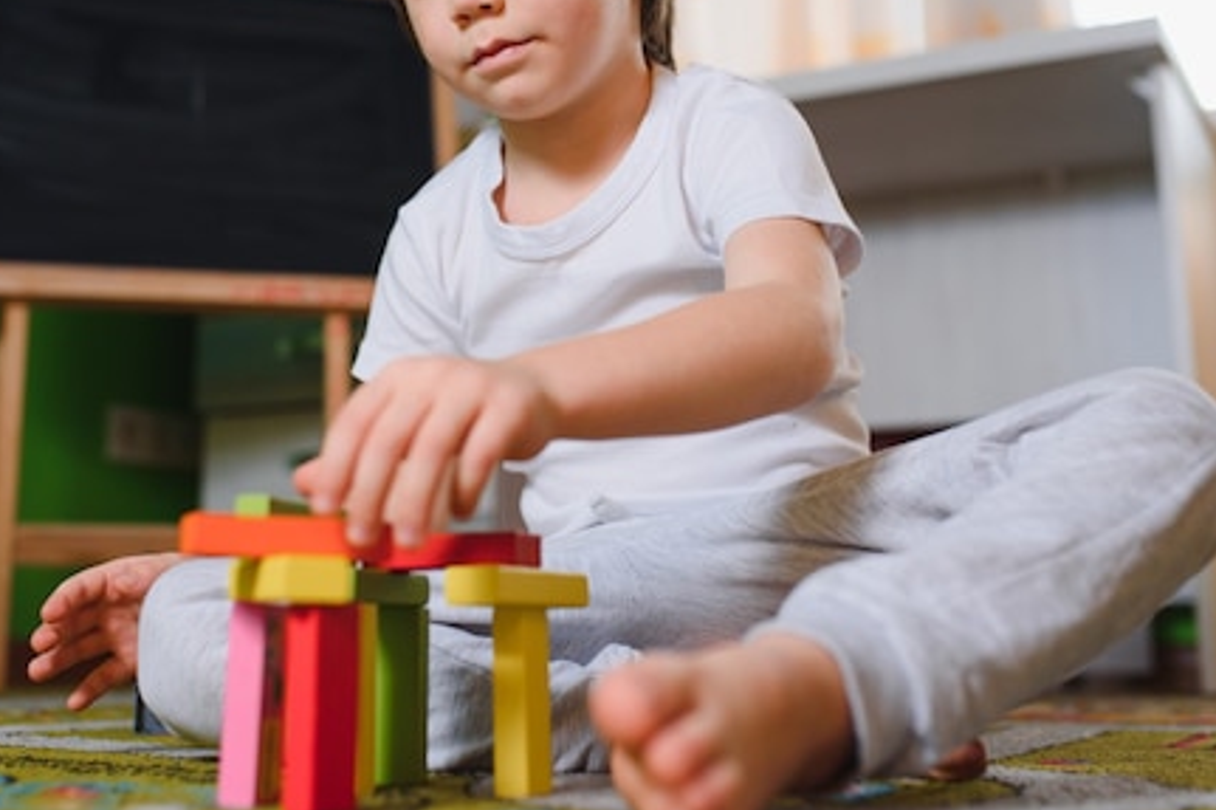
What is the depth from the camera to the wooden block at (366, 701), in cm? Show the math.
Edges: (367, 603), (366, 798)
Actual size parallel to the image plane: about 7.7 cm
Size in the image = sqrt((367 - 366)^2 + (798 - 603)^2) = 195 px
Focal length: about 1540 px
Distance from the camera = focal length * actual size / size in the image = 1540 * 7.7 / 195 = 60.8 cm
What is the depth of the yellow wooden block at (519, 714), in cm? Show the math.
Edges: (523, 607), (522, 798)
Actual size parallel to the image plane: about 7.5 cm
Size in the image = sqrt((523 - 522)^2 + (798 - 607)^2) = 191 px
Distance from the camera = focal length * actual size / size in the image = 1540 * 7.5 / 191 = 60.5 cm
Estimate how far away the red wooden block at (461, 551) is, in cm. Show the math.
Edges: (362, 555), (540, 549)
Actual size parallel to the image plane: about 6.9 cm
Size in the image = sqrt((540 - 362)^2 + (555 - 549)^2) = 178 px
Distance from the camera = focal length * actual size / size in the image = 1540 * 6.9 / 178 = 59.7 cm
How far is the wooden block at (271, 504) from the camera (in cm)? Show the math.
Edges: (233, 506), (307, 506)
Actual size parallel to the image plane: about 2.7 cm
Size in the image = 307 - 233 = 74 px
Distance from the camera = focal length * actual size / size in the image = 1540 * 2.7 / 74 = 56.2 cm
